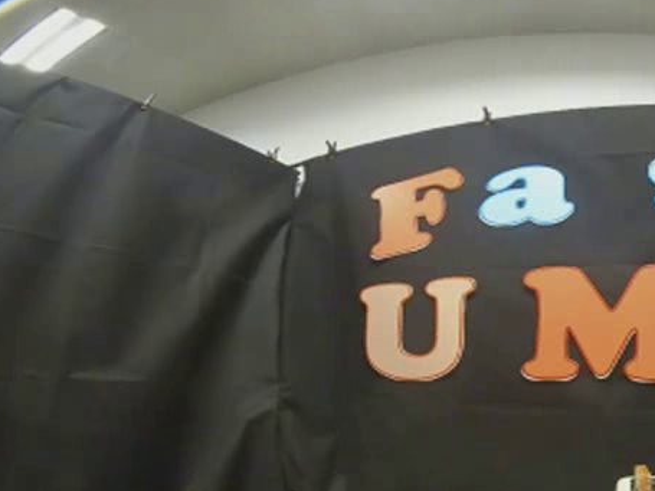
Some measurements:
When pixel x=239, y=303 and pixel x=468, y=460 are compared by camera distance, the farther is pixel x=239, y=303.
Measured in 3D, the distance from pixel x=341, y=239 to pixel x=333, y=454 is 0.73 m.
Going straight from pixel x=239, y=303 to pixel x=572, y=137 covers 1.07 m.
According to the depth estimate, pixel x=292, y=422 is 1.29 m from the camera.
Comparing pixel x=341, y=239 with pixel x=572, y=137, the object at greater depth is pixel x=341, y=239.
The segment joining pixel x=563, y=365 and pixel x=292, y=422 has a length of 0.80 m.
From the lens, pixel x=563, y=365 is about 0.87 m away.
